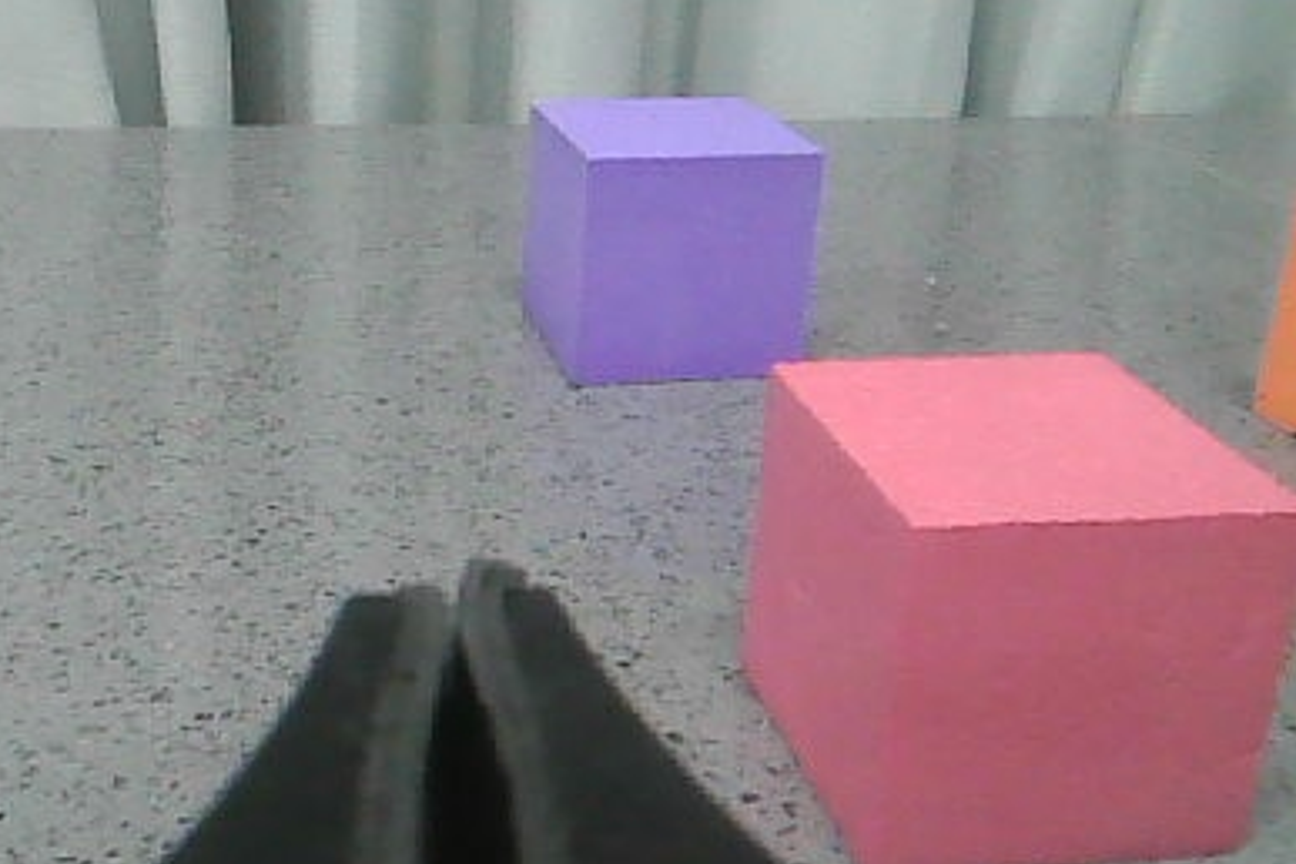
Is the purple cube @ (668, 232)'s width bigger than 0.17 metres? no
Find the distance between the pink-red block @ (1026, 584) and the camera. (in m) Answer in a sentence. Relative to the camera, the pink-red block @ (1026, 584) sits at a depth of 0.228 metres.
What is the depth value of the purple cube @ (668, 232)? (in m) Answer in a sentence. The purple cube @ (668, 232) sits 0.401 metres from the camera.
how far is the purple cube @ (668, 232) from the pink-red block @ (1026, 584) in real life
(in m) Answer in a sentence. The actual distance between the pink-red block @ (1026, 584) and the purple cube @ (668, 232) is close to 0.184 metres.
